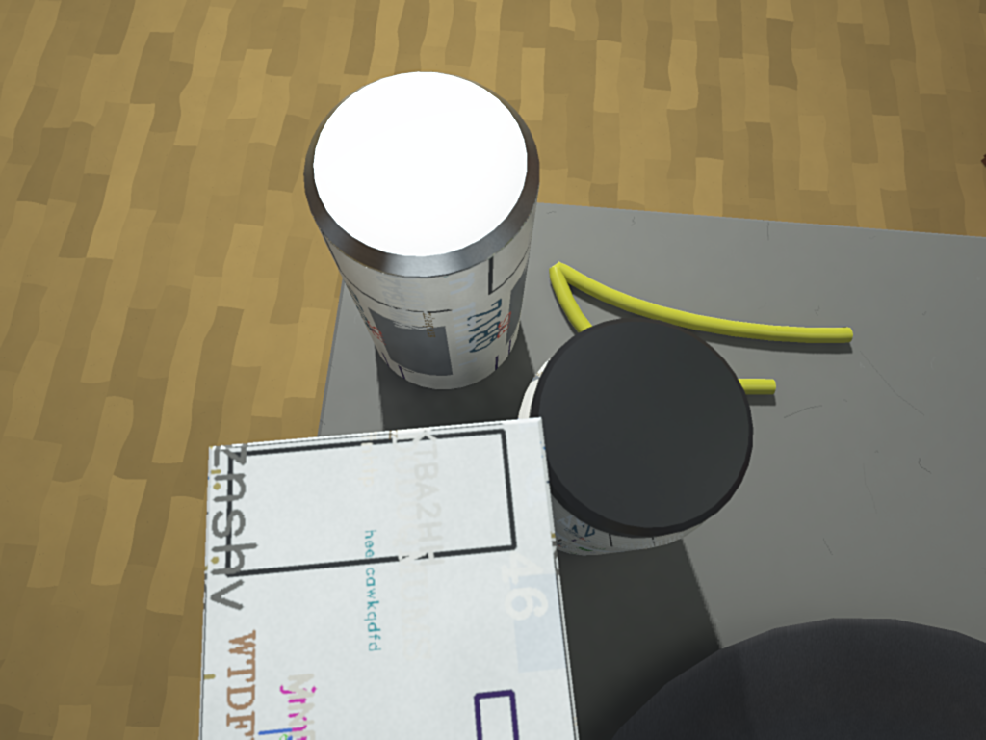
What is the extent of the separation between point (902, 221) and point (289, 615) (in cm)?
140.5

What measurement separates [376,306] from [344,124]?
54 mm

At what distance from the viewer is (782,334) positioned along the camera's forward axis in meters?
0.289

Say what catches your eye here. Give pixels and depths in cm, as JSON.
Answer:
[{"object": "can", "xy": [428, 220], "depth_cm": 17.3}]

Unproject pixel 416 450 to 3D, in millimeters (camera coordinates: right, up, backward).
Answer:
(-14, -14, -116)

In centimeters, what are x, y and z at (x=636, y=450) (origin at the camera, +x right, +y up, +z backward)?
(3.7, -2.1, -16.7)

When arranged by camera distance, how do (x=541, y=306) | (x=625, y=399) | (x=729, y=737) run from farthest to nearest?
(x=541, y=306) → (x=729, y=737) → (x=625, y=399)

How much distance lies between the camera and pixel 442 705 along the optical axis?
10.4cm

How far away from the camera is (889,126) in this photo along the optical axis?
1.279 meters

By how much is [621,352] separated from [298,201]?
1153 millimetres

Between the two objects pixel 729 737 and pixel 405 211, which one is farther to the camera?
pixel 729 737

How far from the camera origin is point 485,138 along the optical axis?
181 mm

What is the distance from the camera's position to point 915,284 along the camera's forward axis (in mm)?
304

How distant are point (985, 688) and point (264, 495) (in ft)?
0.893

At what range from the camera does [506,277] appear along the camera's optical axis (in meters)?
0.198

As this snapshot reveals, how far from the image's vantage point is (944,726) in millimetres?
240

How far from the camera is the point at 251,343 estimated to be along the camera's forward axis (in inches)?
44.50

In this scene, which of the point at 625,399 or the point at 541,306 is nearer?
the point at 625,399
